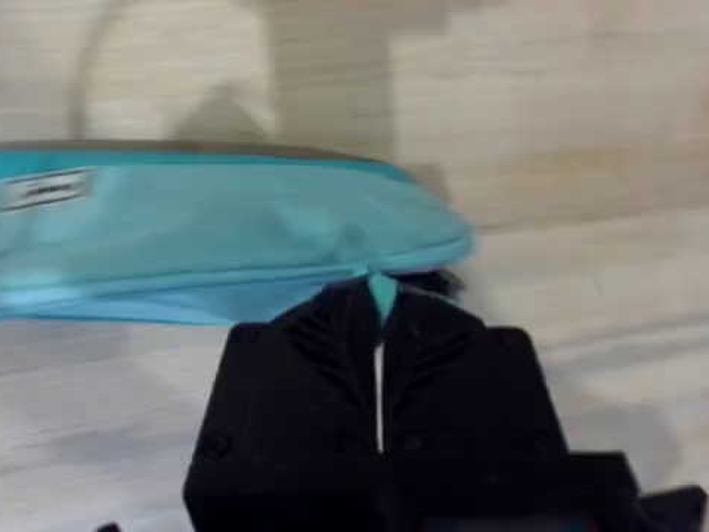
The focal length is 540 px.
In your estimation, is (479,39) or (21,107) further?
(479,39)

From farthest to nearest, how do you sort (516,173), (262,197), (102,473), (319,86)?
1. (102,473)
2. (516,173)
3. (319,86)
4. (262,197)

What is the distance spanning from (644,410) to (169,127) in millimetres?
379

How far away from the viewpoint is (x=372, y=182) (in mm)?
263

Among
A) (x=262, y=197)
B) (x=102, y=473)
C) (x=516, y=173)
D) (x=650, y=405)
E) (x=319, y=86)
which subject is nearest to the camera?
(x=262, y=197)

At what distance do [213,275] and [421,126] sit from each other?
0.14m

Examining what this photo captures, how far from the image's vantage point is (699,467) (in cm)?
43.6

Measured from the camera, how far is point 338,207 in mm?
238

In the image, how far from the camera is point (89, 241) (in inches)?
8.37

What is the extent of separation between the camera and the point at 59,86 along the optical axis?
25.2cm

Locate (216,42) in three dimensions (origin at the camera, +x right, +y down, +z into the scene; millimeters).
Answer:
(-65, -106, 256)

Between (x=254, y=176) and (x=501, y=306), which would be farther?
(x=501, y=306)

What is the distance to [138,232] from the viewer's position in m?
0.22

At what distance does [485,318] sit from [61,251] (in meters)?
0.24

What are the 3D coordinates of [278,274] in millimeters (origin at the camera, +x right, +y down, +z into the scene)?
(-31, 3, 221)

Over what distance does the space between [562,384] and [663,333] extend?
81mm

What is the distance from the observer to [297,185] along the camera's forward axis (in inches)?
9.79

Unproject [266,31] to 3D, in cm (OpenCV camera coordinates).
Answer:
(-4.2, -11.2, 25.8)

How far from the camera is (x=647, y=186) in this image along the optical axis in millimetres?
326

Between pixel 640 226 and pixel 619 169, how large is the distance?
44 millimetres

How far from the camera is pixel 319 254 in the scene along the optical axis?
0.22 metres

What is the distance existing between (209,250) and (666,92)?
0.27 metres

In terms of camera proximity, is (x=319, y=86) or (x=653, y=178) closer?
(x=319, y=86)
